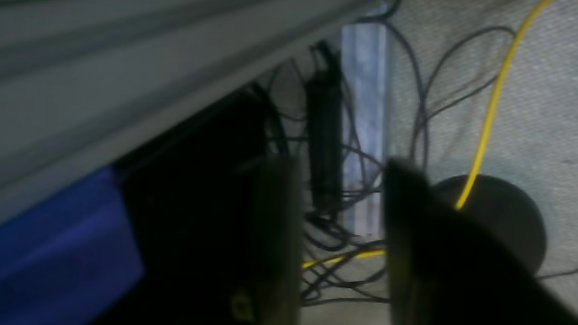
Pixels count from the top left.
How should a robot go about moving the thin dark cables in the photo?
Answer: It should grip them gently and lift slowly, freeing any tangles rather than pulling hard.
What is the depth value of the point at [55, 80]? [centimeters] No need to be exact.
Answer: 18
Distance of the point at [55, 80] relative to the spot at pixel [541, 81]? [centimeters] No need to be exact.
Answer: 52
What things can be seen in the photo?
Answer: There are tangled dark cables, a yellow cable, a black bar-shaped object, a round black object, a pale strip, a blue item and large grey panels on a speckled surface.
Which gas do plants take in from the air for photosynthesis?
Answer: Carbon dioxide
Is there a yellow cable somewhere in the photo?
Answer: Yes, there is.
